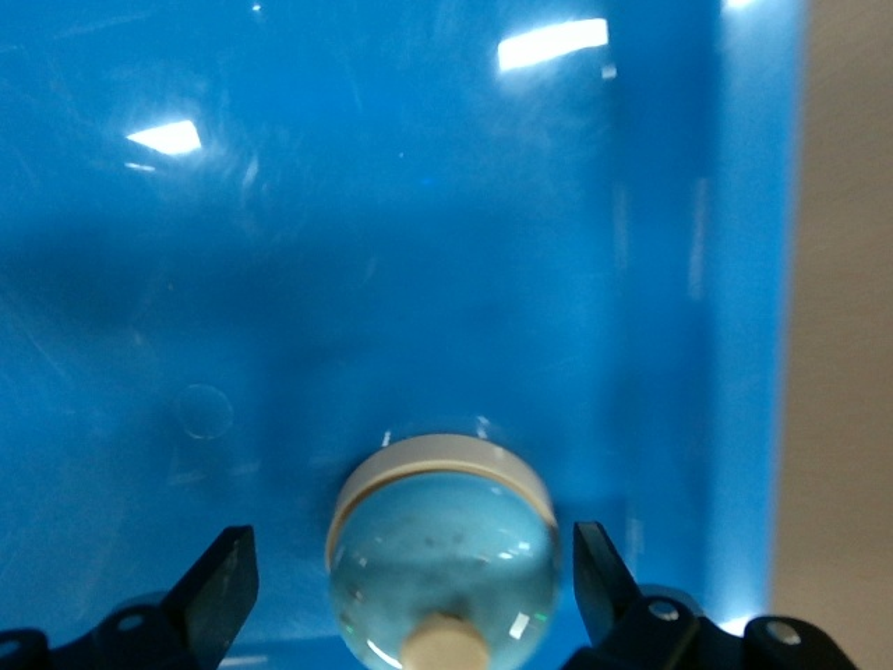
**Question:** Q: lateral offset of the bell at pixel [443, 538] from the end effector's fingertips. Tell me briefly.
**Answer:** Roughly 0.9 cm right.

